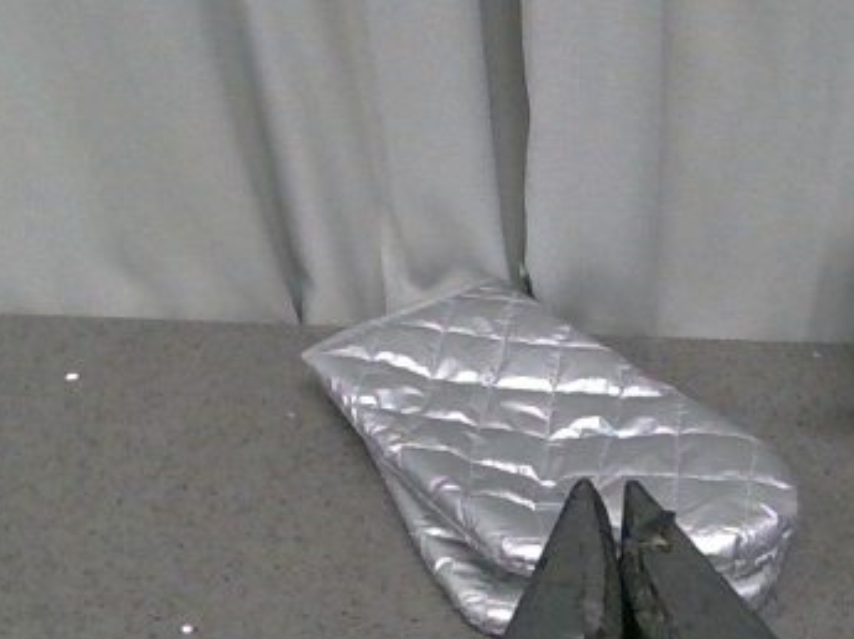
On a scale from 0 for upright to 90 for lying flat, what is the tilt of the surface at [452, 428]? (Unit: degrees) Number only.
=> 81
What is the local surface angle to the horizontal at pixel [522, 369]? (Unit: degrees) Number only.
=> 12
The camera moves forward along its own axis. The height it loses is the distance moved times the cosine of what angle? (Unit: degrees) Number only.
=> 59
